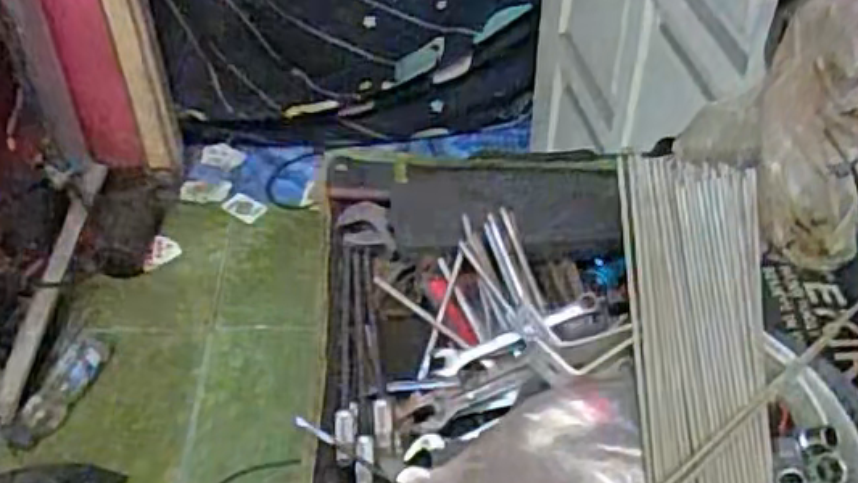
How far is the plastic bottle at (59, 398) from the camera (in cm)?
164.1
